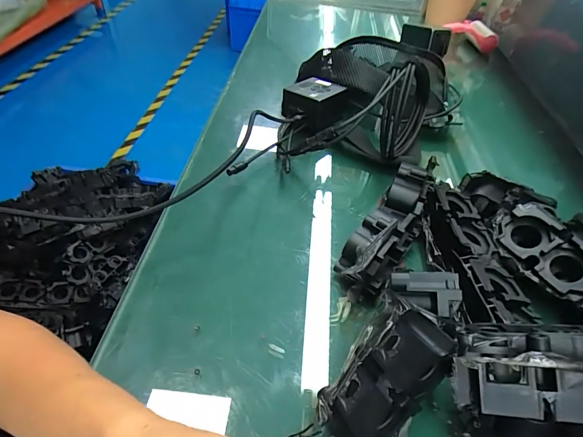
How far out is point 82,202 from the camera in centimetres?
81.6

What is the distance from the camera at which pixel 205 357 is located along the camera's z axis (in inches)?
11.86

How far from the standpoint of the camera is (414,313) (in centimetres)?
25.6

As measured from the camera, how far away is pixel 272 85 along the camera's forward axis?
620mm

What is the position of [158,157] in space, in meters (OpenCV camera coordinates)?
(-0.614, -0.283, 1.599)

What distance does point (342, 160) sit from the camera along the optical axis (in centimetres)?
52.9

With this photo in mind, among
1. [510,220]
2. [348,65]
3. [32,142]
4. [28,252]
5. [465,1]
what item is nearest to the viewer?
[510,220]

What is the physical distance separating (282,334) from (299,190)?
0.204m

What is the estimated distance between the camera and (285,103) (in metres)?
0.541

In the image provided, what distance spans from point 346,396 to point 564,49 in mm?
790

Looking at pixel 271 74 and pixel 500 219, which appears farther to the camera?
pixel 271 74

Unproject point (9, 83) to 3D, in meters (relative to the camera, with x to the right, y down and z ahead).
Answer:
(-1.451, -0.696, 1.776)

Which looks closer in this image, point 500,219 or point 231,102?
point 500,219

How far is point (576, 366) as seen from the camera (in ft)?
0.677

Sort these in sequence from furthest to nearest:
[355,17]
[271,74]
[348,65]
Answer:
[355,17], [271,74], [348,65]

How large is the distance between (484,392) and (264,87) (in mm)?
549

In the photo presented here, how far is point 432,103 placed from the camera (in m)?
0.578

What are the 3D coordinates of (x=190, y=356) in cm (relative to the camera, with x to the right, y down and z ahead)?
(-8.8, 12.0, 30.1)

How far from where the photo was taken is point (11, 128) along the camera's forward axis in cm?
163.0

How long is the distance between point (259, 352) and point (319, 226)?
43.40 inches

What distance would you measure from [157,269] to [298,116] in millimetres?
293

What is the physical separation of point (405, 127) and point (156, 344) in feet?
1.525
